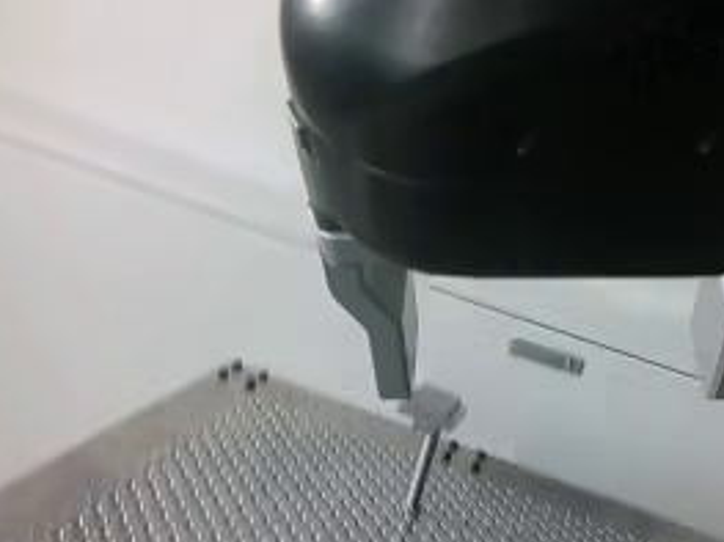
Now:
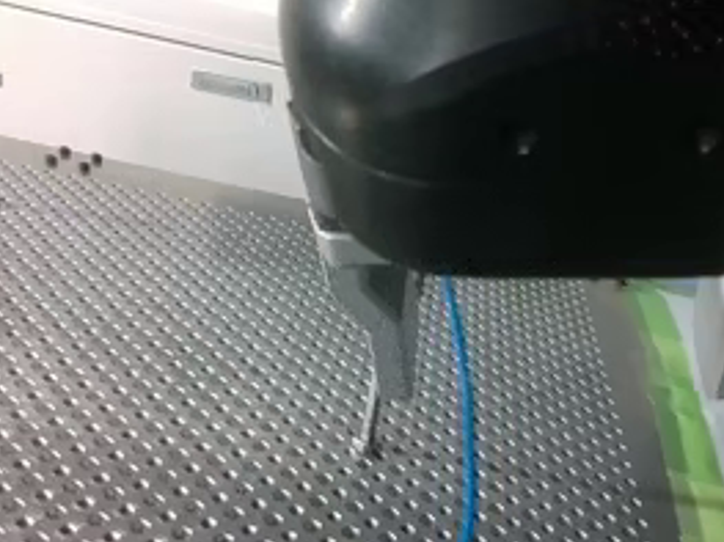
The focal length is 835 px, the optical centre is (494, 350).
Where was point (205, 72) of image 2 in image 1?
[527, 342]
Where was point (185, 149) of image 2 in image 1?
[489, 405]
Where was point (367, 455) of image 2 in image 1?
out of view
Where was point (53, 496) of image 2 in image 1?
out of view
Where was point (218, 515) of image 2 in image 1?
out of view
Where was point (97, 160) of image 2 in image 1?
[480, 456]
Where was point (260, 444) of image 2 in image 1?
out of view
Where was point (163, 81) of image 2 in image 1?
[484, 343]
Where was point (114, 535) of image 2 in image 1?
out of view
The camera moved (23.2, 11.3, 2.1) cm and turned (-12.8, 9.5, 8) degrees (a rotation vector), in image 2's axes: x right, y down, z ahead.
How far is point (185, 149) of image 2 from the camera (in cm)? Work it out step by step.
Match in image 1: (489, 405)
Lens distortion: small
Without the rotation = (489, 405) rotated by (12.8, -9.5, -8) degrees = (343, 227)
Shift in x = 343 - 185 = 158 px
Pixels from centre = 343 - 494 = -151 px
Depth = (focal length * move right - pixels from centre * move ahead) / shift = (835 * 23.2 - (-151) * 2.1) / 158 = (19372 - (-317.1)) / 158 = 19689.1 / 158 = 124.6 cm
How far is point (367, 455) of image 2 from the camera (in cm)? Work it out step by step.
Match in image 1: out of view, so can't triangulate
Depth: about 50.3 cm
